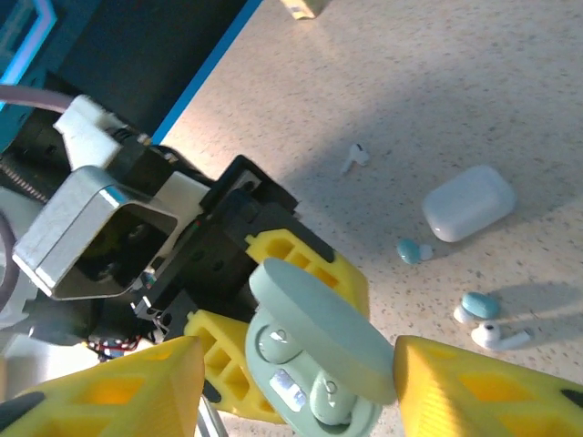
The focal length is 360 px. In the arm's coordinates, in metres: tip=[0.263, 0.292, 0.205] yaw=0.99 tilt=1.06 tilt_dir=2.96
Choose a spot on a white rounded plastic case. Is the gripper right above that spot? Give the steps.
White rounded plastic case: at (469, 203)
Where the gripper would land: (302, 355)
Error right in the image ≈ 0.032 m
Error up in the image ≈ 0.115 m
Image right, in the arm's axes = (cos(yaw), sin(yaw)) = (cos(0.99), sin(0.99)) = (0.549, 0.836)
Image up, in the arm's axes = (-sin(yaw), cos(yaw)) = (-0.836, 0.549)
Move = error right × image right + error up × image up = 0.032 × (0.549, 0.836) + 0.115 × (-0.836, 0.549) = (-0.079, 0.090) m
Goal = tip + move = (0.263, 0.292) + (-0.079, 0.090) = (0.184, 0.382) m
Length of the move = √((-0.079)² + 0.090²) = 0.120 m
Lined up (within 0.02 m)? 0.120 ≥ 0.02, so no
